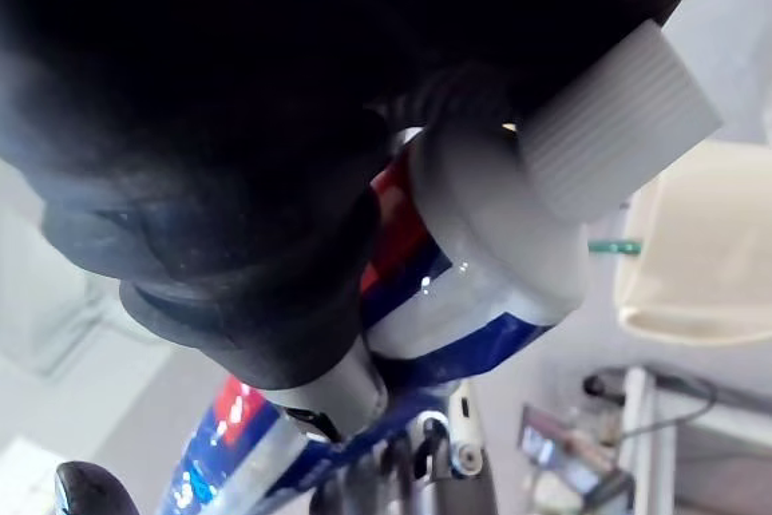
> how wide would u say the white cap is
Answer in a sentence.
A gripper closing on the white cap needs an opening of about 2.1 centimeters.
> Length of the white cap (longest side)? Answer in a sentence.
The longest visible dimension of the white cap is 3.2 centimeters.
